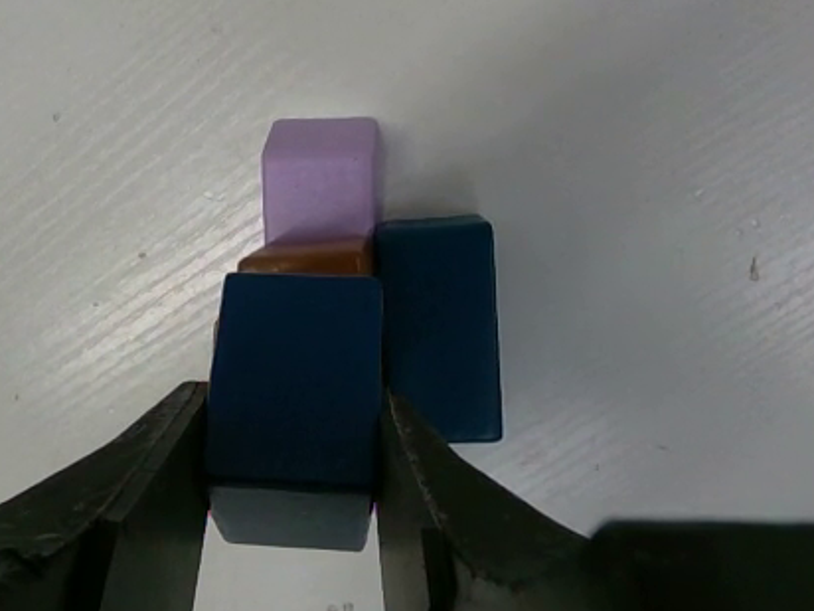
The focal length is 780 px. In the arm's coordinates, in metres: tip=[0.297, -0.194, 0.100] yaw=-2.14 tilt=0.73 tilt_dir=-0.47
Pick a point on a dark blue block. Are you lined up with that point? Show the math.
Dark blue block: at (295, 392)
Going straight down, the gripper lands at: (290, 406)
Offset right in the picture ≈ 0.004 m
Offset up in the picture ≈ 0.007 m
Picture right, in the arm's axes = (cos(yaw), sin(yaw)) = (cos(-2.14), sin(-2.14)) = (-0.539, -0.842)
Picture up, in the arm's axes = (-sin(yaw), cos(yaw)) = (0.842, -0.539)
Move = offset right × picture right + offset up × picture up = 0.004 × (-0.539, -0.842) + 0.007 × (0.842, -0.539) = (0.004, -0.007) m
Target = tip + move = (0.297, -0.194) + (0.004, -0.007) = (0.301, -0.201) m
Length of the move = √(0.004² + (-0.007)²) = 0.008 m
Lined up (within 0.02 m)? 0.008 < 0.02, so yes
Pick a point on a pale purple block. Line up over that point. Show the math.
Pale purple block: at (323, 178)
Going straight down, the gripper lands at: (290, 406)
Offset right in the picture ≈ 0.000 m
Offset up in the picture ≈ 0.045 m
Picture right, in the arm's axes = (cos(yaw), sin(yaw)) = (cos(-2.14), sin(-2.14)) = (-0.539, -0.842)
Picture up, in the arm's axes = (-sin(yaw), cos(yaw)) = (0.842, -0.539)
Move = offset right × picture right + offset up × picture up = 0.000 × (-0.539, -0.842) + 0.045 × (0.842, -0.539) = (0.038, -0.024) m
Target = tip + move = (0.297, -0.194) + (0.038, -0.024) = (0.335, -0.218) m
Length of the move = √(0.038² + (-0.024)²) = 0.045 m
Lined up already (within 0.02 m)? 0.045 ≥ 0.02, so no
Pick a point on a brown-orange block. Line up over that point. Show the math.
Brown-orange block: at (307, 256)
Going straight down, the gripper lands at: (290, 406)
Offset right in the picture ≈ -0.001 m
Offset up in the picture ≈ 0.026 m
Picture right, in the arm's axes = (cos(yaw), sin(yaw)) = (cos(-2.14), sin(-2.14)) = (-0.539, -0.842)
Picture up, in the arm's axes = (-sin(yaw), cos(yaw)) = (0.842, -0.539)
Move = offset right × picture right + offset up × picture up = -0.001 × (-0.539, -0.842) + 0.026 × (0.842, -0.539) = (0.022, -0.013) m
Target = tip + move = (0.297, -0.194) + (0.022, -0.013) = (0.319, -0.207) m
Length of the move = √(0.022² + (-0.013)²) = 0.026 m
Lined up already (within 0.02 m)? 0.026 ≥ 0.02, so no
